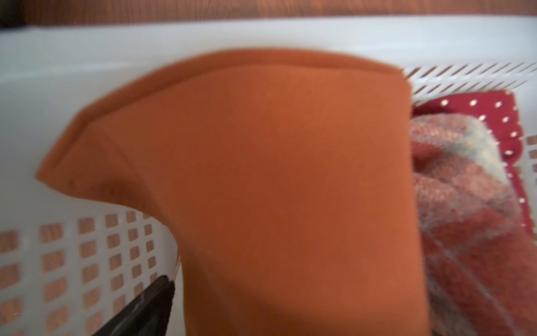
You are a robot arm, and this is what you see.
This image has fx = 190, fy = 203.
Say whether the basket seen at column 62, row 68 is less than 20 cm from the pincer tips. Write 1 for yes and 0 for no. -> 1
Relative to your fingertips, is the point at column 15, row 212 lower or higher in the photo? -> higher
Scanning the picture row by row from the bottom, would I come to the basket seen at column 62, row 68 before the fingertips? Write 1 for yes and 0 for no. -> 0
